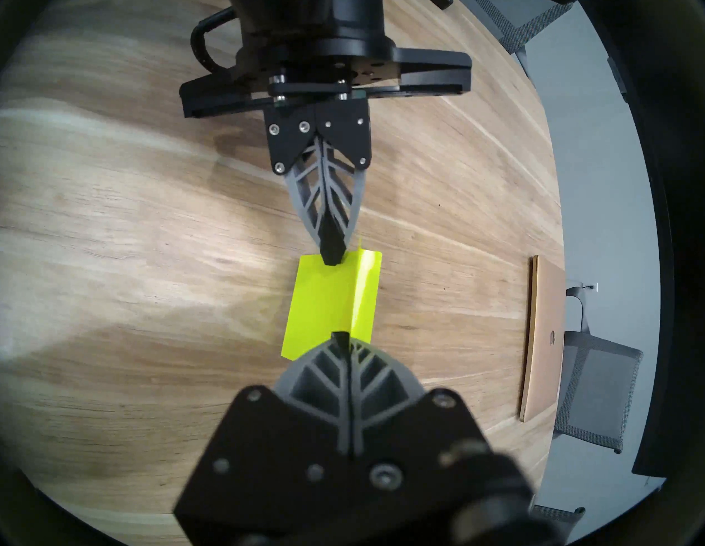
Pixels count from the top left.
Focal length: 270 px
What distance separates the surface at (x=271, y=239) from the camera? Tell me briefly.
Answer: Estimated at 20.5 centimeters.
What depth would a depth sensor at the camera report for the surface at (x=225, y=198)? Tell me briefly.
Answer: Somewhere near 18.6 centimeters.
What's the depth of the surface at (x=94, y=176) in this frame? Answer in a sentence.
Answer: I'd say 13.7 centimeters.
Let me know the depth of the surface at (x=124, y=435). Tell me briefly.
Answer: Looks like 14.2 centimeters.
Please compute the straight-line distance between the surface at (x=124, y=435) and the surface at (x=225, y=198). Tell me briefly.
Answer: Estimated: 17.5 centimeters.
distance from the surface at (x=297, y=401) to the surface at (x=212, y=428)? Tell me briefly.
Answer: approx 15.5 centimeters
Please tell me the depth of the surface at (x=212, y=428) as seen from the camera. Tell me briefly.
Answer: Approximately 17.5 centimeters.
